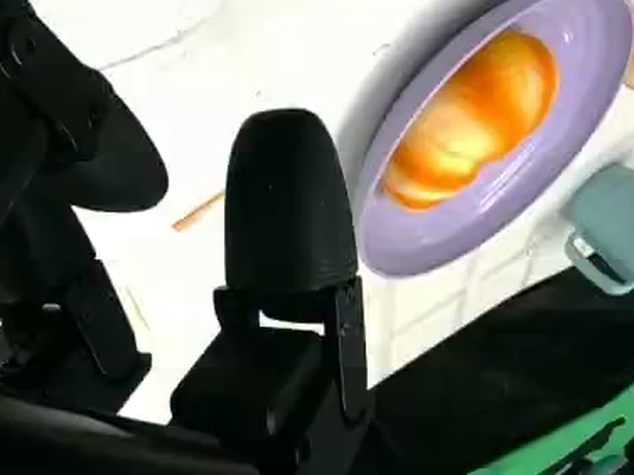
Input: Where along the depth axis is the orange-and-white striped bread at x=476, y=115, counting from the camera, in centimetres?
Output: 31.2 cm
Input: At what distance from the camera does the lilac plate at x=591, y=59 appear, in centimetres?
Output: 38.0 cm
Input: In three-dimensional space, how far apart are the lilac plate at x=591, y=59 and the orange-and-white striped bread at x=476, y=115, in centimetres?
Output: 12.3 cm
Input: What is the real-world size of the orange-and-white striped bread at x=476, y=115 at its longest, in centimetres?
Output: 10.3 cm
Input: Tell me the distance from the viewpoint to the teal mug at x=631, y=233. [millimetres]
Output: 522 mm
